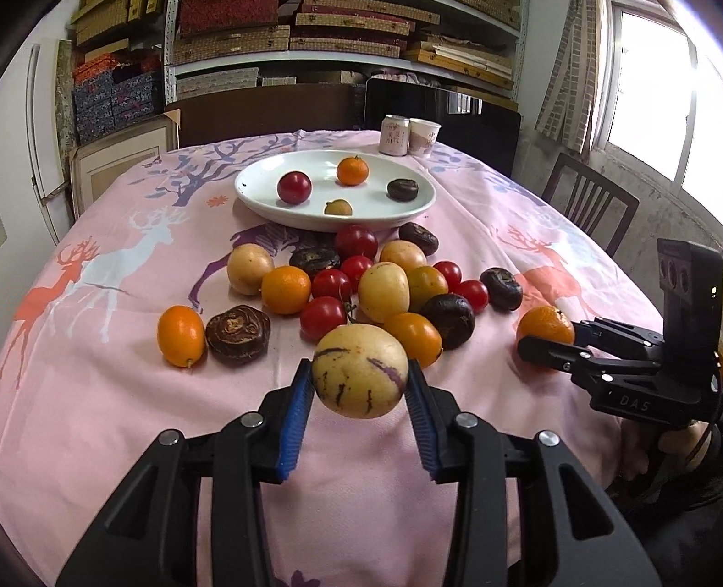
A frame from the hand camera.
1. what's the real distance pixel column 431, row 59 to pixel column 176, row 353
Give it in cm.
156 cm.
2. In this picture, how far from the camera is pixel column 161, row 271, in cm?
22 cm.
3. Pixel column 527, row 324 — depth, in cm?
18 cm.
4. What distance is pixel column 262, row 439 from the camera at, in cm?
7 cm.
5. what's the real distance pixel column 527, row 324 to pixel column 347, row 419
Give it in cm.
14 cm.
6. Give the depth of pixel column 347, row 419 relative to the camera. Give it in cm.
15 cm.
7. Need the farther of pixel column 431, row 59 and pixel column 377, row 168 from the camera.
Pixel column 431, row 59.
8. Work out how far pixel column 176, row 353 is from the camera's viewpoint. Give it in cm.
15 cm.
